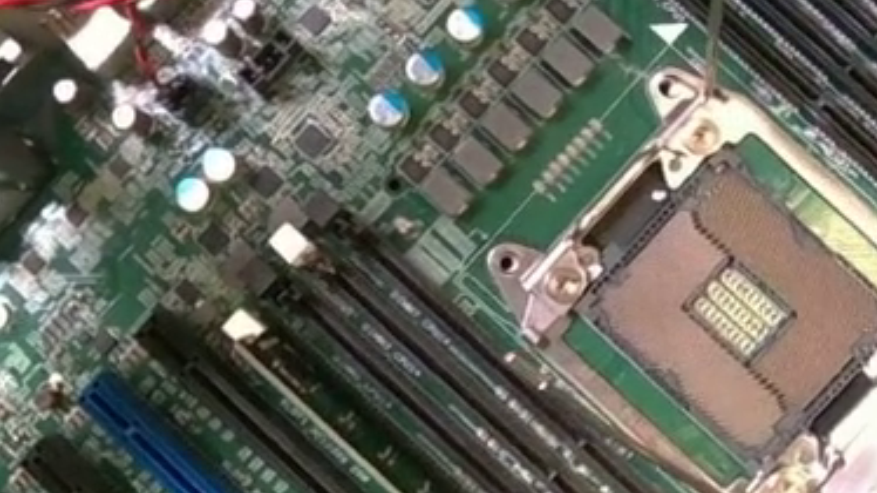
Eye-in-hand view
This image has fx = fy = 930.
The photo places the empty CPU socket at (744, 318) at a depth of 216 millimeters.
